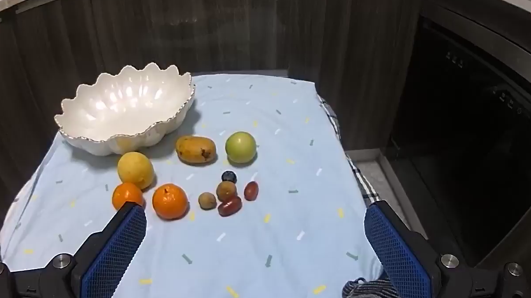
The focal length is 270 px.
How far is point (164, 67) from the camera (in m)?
0.79
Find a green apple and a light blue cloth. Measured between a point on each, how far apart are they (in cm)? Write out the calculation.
Green apple: at (240, 146), depth ≈ 39.6 cm
Light blue cloth: at (215, 295), depth ≈ 24.2 cm
Gap in the image plane ≈ 14.8 cm
Depth gap = 39.6 − 24.2 = 15.4 cm
Distance = √(gap in the image plane² + depth gap²) = √(14.8² + 15.4²) = 21.4 cm
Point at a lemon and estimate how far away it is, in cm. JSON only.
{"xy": [134, 168], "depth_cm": 34.5}
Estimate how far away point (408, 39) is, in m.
0.73
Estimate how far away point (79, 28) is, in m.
0.68
